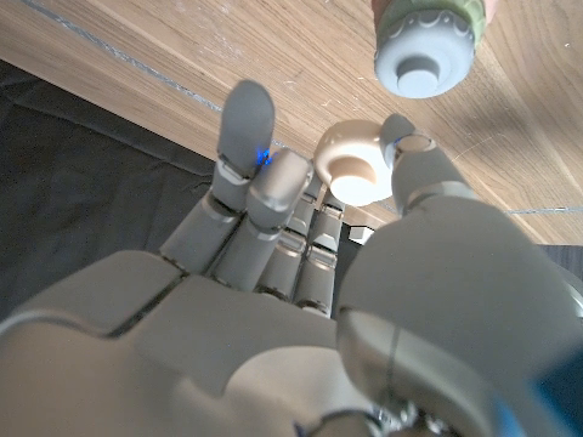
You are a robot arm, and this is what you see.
Work out which of pixel (581, 210) and pixel (573, 125) is closer to the camera.
Answer:
pixel (573, 125)
Is pixel (531, 98) nearer the camera than pixel (34, 182), or is it the reverse?
Answer:
pixel (531, 98)
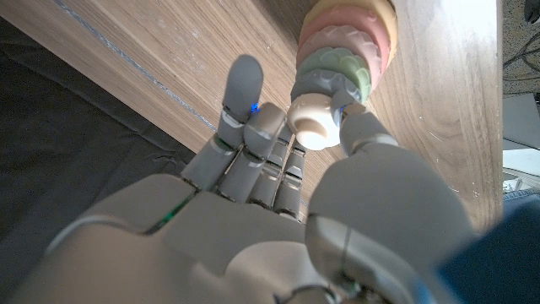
Work out which of pixel (470, 94) and pixel (94, 116) is closer to the camera.
Answer:
pixel (470, 94)
Is pixel (387, 256) nearer the camera than pixel (198, 100), or is it the reverse?
Answer:
pixel (387, 256)
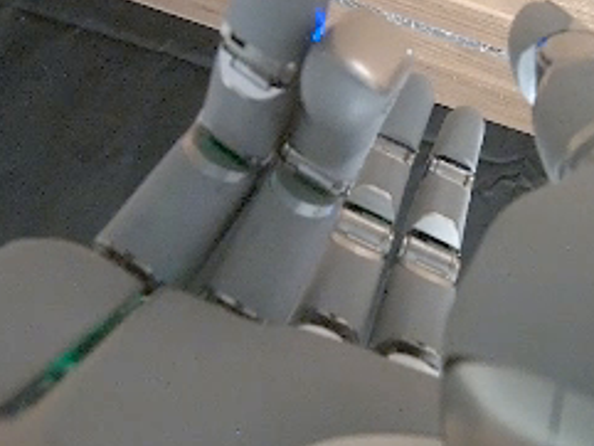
Work out which of pixel (141, 230) and pixel (158, 134) is closer to the camera.
Answer:
pixel (141, 230)
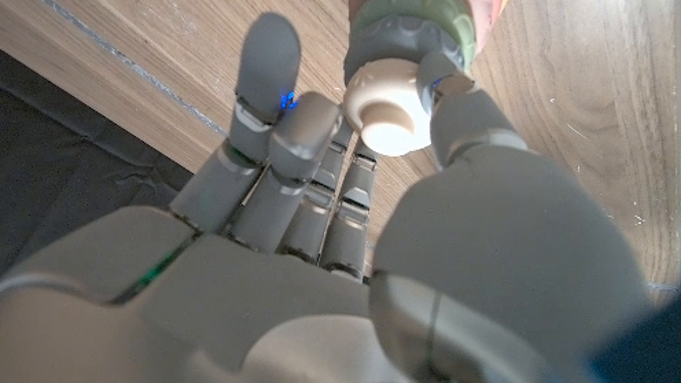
Work out which of pixel (470, 229) and pixel (381, 212) is closer to the camera.
Answer:
pixel (470, 229)
